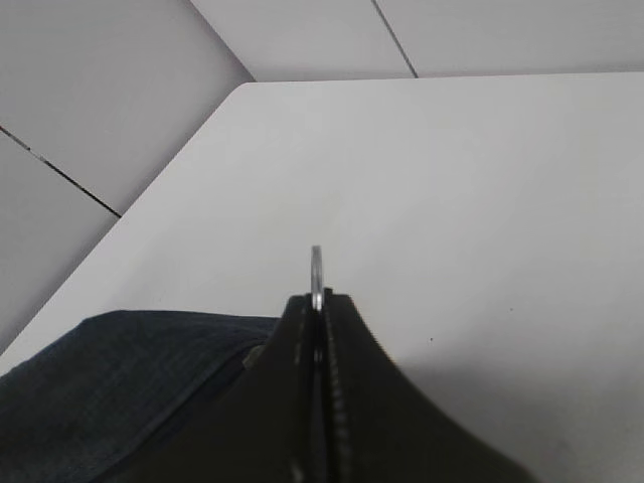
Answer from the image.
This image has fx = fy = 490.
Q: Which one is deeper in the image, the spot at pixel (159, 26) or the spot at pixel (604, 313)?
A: The spot at pixel (159, 26)
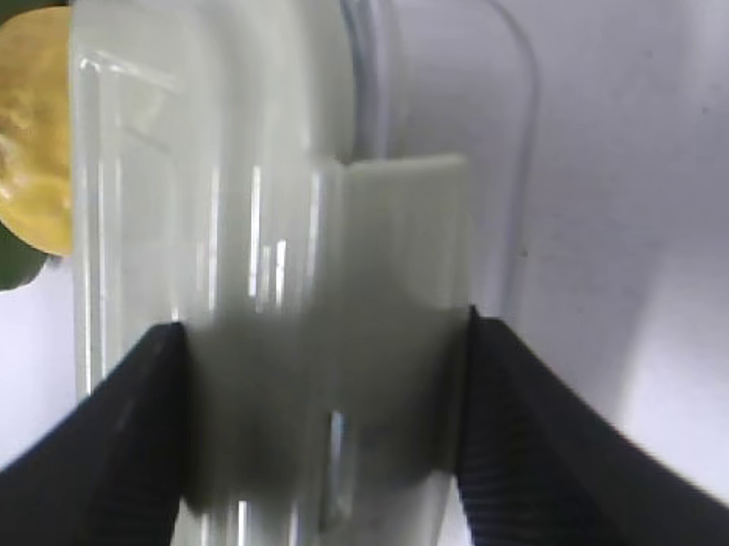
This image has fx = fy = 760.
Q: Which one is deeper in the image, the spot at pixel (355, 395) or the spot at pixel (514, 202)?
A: The spot at pixel (514, 202)
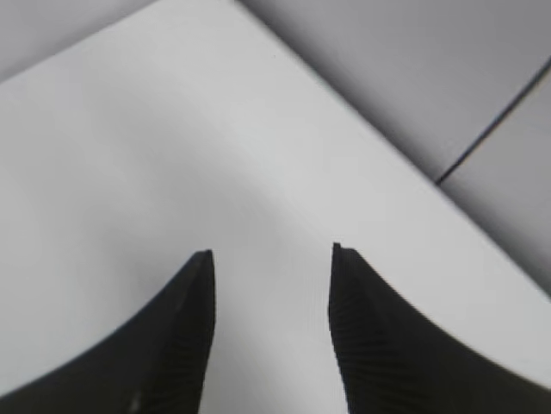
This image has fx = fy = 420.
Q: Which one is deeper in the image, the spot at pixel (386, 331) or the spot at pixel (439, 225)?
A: The spot at pixel (439, 225)
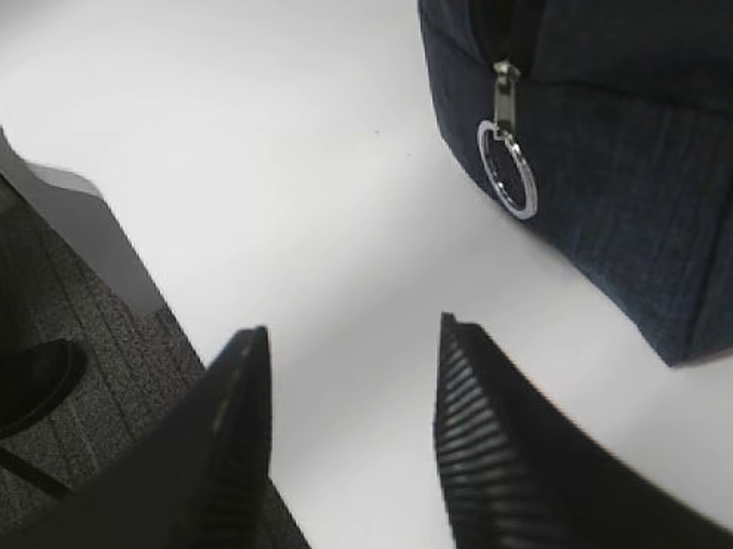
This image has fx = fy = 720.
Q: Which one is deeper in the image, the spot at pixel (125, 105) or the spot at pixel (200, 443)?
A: The spot at pixel (125, 105)
